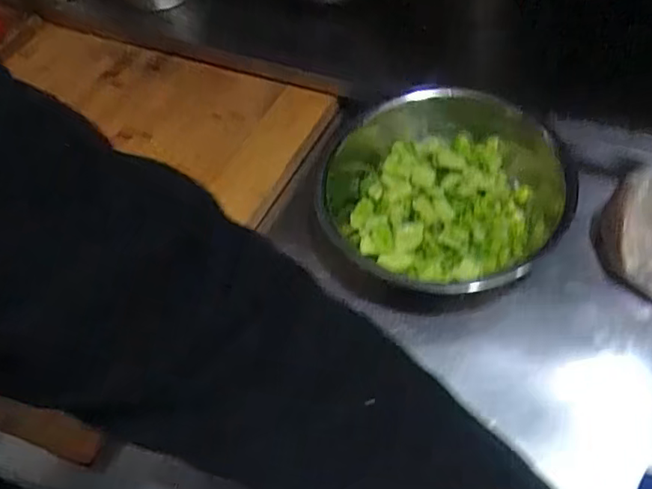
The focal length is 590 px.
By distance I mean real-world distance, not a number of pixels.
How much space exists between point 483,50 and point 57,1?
1.941 feet

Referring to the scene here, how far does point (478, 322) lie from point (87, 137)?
38.7 cm

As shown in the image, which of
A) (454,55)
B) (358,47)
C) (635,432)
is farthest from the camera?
(358,47)

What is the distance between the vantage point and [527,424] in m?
0.51

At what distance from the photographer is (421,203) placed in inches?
24.48

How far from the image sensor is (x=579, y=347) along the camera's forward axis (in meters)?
0.53

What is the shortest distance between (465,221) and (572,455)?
0.25 m

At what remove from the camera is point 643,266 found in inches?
20.71

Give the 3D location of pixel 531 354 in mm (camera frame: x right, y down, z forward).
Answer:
(194, 104, 532)

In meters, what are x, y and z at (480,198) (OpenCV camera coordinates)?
(0.167, -0.050, 0.620)

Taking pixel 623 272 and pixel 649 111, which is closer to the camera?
pixel 623 272

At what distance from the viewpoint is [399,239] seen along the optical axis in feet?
1.92

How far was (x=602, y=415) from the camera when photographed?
0.50 m

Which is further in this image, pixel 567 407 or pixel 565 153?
pixel 565 153

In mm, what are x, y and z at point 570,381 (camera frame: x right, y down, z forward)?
(227, 127, 516)

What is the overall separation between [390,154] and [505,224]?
146 millimetres

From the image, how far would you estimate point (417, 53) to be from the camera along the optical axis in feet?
2.86

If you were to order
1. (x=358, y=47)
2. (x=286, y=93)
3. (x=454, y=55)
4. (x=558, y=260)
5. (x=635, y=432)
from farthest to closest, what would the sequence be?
(x=358, y=47), (x=454, y=55), (x=286, y=93), (x=558, y=260), (x=635, y=432)

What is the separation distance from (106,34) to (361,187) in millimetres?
472

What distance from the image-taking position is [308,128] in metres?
0.76

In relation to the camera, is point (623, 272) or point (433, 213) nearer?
point (623, 272)

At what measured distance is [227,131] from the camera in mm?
810

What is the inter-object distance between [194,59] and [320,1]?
187 mm
